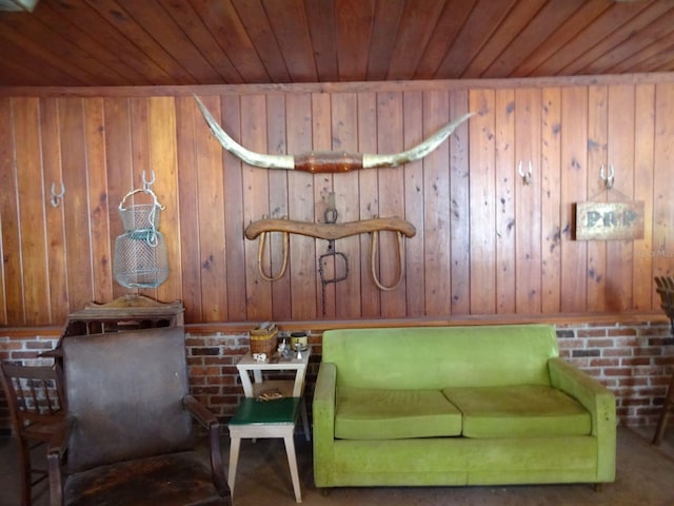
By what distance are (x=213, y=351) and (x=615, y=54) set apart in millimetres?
3124

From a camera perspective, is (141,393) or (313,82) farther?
(313,82)

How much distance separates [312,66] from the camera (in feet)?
8.57

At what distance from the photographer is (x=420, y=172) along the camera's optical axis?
9.68 feet

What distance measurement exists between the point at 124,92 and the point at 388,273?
7.06ft

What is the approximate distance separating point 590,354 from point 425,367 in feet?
3.99

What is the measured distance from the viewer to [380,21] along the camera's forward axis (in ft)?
6.74

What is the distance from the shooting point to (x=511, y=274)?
298 centimetres

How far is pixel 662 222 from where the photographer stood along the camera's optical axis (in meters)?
2.98

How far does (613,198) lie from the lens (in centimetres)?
296

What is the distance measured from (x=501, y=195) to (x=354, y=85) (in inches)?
49.4

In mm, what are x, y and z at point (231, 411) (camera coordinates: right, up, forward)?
(-727, -1088, 2941)

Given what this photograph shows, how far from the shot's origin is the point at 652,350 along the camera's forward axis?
116 inches

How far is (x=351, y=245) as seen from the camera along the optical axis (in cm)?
296

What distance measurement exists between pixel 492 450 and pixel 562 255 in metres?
1.50

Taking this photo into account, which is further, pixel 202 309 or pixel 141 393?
pixel 202 309

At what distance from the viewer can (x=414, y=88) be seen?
2893 mm

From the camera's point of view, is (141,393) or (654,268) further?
(654,268)

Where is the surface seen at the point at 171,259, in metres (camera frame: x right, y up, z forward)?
(-1.13, -0.05, 2.93)

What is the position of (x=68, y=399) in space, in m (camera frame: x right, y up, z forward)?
(-1.13, -0.62, 1.81)

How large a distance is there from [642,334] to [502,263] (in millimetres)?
1066
